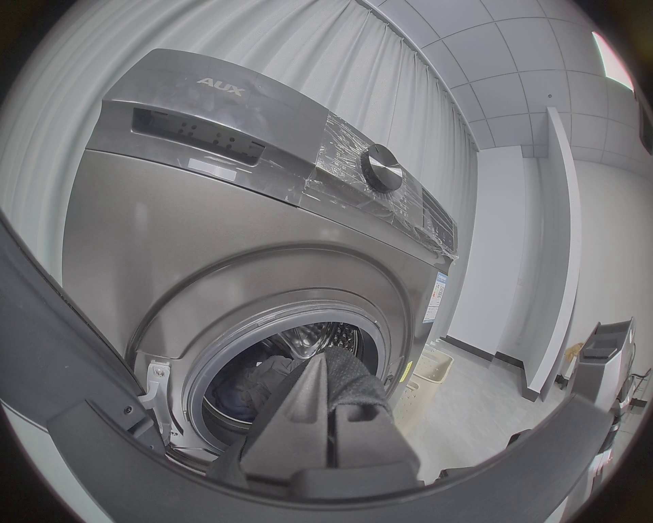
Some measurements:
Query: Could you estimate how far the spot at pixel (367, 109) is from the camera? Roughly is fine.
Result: 80cm from the camera.
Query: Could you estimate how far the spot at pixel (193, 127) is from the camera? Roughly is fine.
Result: 10cm from the camera.
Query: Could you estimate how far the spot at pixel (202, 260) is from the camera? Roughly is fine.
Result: 13cm from the camera.
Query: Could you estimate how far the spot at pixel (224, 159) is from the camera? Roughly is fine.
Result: 12cm from the camera.
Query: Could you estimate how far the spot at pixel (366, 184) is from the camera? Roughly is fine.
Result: 18cm from the camera.
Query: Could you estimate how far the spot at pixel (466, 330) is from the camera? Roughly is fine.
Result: 176cm from the camera.
